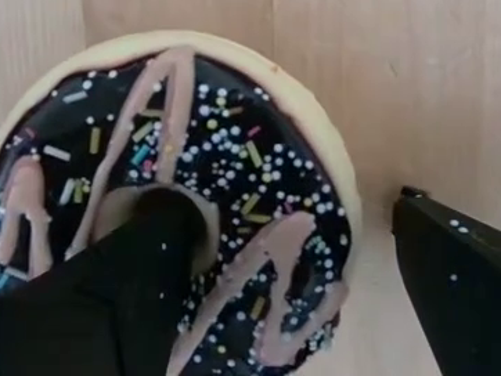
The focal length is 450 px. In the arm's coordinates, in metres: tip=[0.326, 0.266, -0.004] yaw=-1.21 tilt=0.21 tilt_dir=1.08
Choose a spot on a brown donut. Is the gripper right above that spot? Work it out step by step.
Brown donut: at (168, 190)
Spot straight below the gripper: (293, 205)
Offset right in the image ≈ -0.021 m
Offset up in the image ≈ 0.012 m
Image right, in the arm's axes = (cos(yaw), sin(yaw)) = (cos(-1.21), sin(-1.21)) = (0.353, -0.936)
Image up, in the arm's axes = (-sin(yaw), cos(yaw)) = (0.936, 0.353)
Move = offset right × image right + offset up × image up = -0.021 × (0.353, -0.936) + 0.012 × (0.936, 0.353) = (0.004, 0.024) m
Target = tip + move = (0.326, 0.266) + (0.004, 0.024) = (0.330, 0.290) m
Distance to move = √(0.004² + 0.024²) = 0.024 m
Lined up (within 0.02 m)? 0.024 ≥ 0.02, so no
